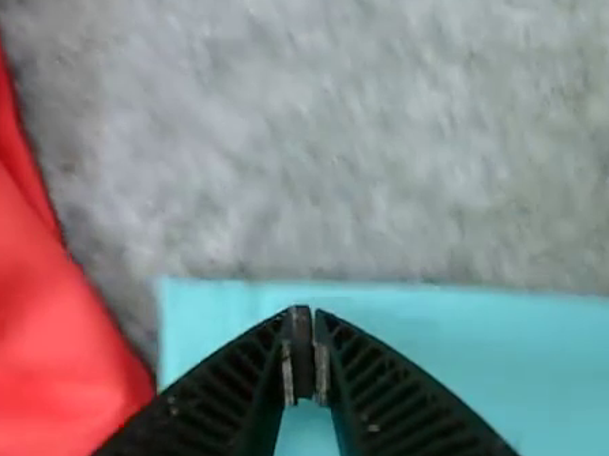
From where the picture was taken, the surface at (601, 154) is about 0.142 m away.
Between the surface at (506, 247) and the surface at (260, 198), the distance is 0.058 m.
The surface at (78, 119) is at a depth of 0.137 m.
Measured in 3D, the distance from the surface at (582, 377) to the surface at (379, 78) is 0.078 m.
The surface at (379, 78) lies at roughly 0.140 m from the camera.
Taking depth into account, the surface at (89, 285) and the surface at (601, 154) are 0.117 m apart.
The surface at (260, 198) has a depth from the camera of 0.139 m.
